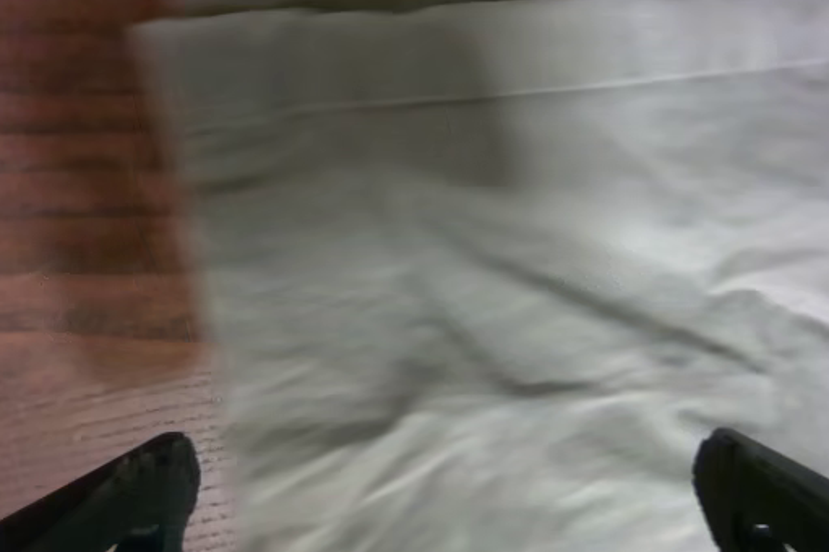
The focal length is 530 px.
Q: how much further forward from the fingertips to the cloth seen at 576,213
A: Roughly 8.4 cm.
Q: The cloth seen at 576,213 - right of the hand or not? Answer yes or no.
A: Yes.
